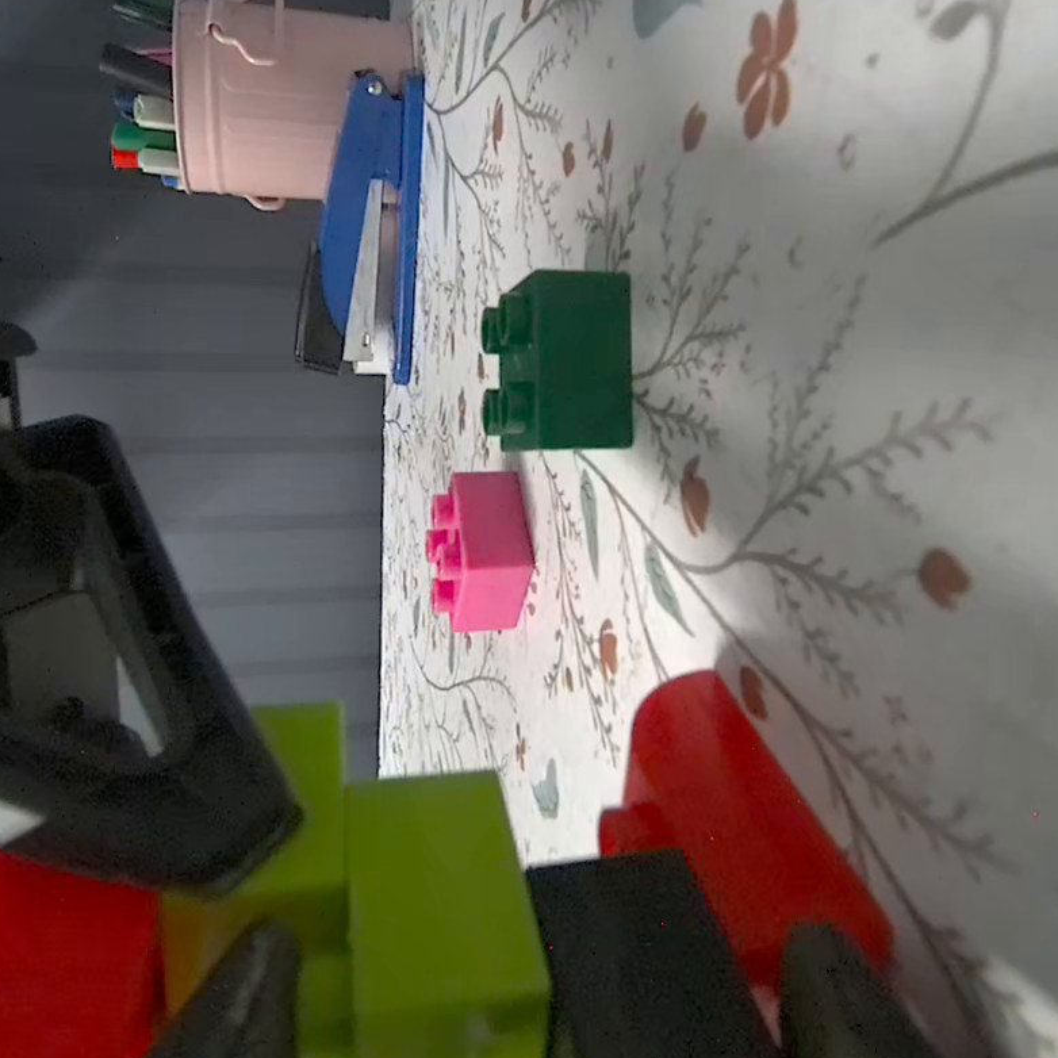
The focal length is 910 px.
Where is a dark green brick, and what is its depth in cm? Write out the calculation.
Pixel: (564, 357)
Edges: (554, 269), (557, 450)
Size in pixels = √((557 − 554)² + (450 − 269)²) = 181 px
Actual size ≈ 3.1 cm
Depth = focal length × actual size ÷ size in pixels = 910 × 3.1 ÷ 181 = 15.6 cm
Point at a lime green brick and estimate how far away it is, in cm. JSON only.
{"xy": [436, 980], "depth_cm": 8.5}
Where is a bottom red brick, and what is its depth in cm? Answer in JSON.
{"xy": [747, 827], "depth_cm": 10.8}
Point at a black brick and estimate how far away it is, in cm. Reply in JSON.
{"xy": [648, 996], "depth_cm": 8.6}
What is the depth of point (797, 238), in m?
0.11
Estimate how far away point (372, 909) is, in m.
0.09
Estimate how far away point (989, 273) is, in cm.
8.1
